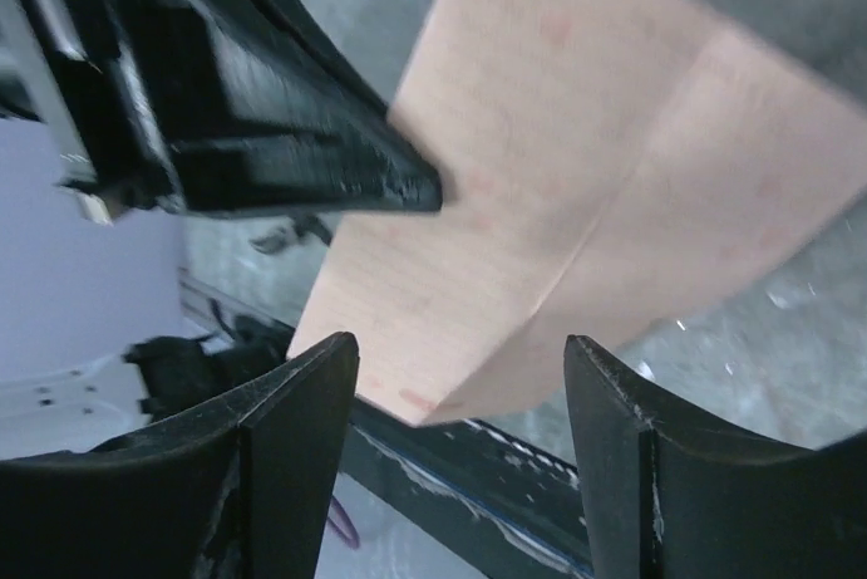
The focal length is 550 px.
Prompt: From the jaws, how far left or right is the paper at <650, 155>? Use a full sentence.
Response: With respect to the gripper tips, the lateral displacement of the paper at <650, 155> is 5.4 centimetres right.

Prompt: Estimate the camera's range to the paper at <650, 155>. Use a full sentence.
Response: Relative to the camera, the paper at <650, 155> sits at a depth of 15.7 centimetres.

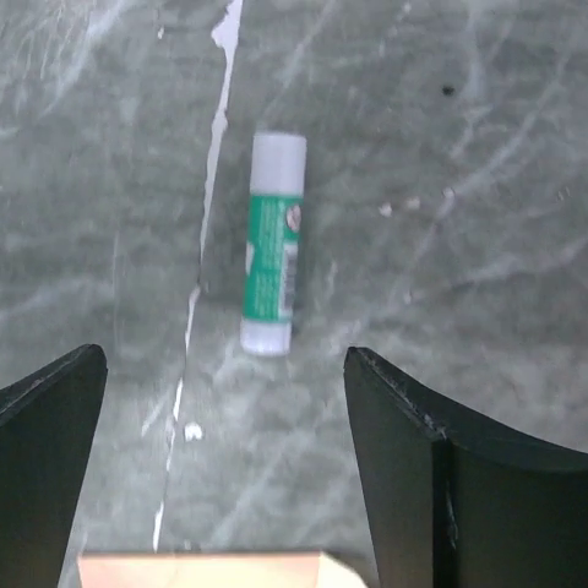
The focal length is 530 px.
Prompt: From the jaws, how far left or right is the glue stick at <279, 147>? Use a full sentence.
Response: With respect to the gripper tips, the lateral displacement of the glue stick at <279, 147> is 1.8 centimetres right.

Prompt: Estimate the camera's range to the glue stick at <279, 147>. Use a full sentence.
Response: Relative to the camera, the glue stick at <279, 147> sits at a depth of 19.1 centimetres.

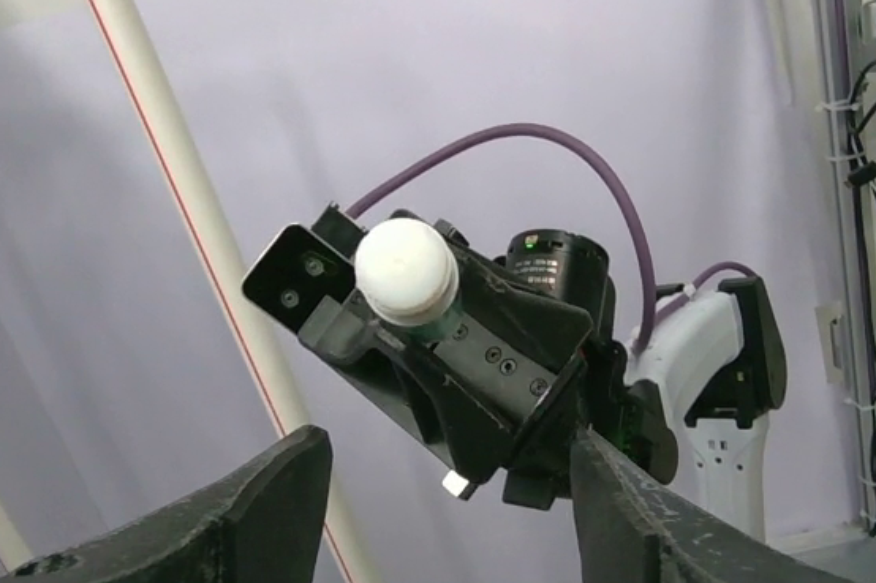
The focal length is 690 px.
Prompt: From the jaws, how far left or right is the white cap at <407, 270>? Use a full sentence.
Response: With respect to the gripper tips, the lateral displacement of the white cap at <407, 270> is 1.7 centimetres left.

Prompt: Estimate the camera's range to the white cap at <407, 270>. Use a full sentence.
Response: Relative to the camera, the white cap at <407, 270> sits at a depth of 21.9 centimetres.

